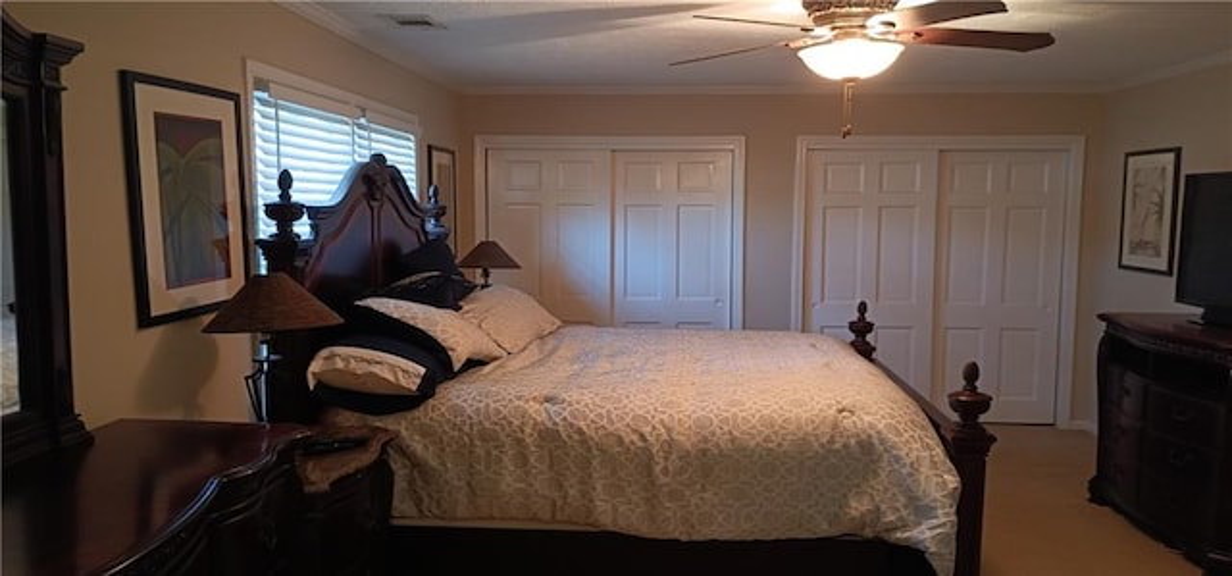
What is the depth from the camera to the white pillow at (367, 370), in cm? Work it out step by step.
Edges: (308, 366), (425, 375)
Actual size parallel to the image plane ≈ 37.4 cm
Size in pixels = √((425 - 308)² + (375 - 366)²) = 117 px
Focal length ≈ 850 px
Depth = focal length · actual size / size in pixels = 850 · 37.4 / 117 = 271.7 cm
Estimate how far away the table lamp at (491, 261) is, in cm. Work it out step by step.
Edges: (483, 240), (513, 270)
Actual size parallel to the image plane ≈ 23.5 cm
Size in pixels = √((513 - 483)² + (270 - 240)²) = 42 px
Depth = focal length · actual size / size in pixels = 850 · 23.5 / 42 = 475.6 cm
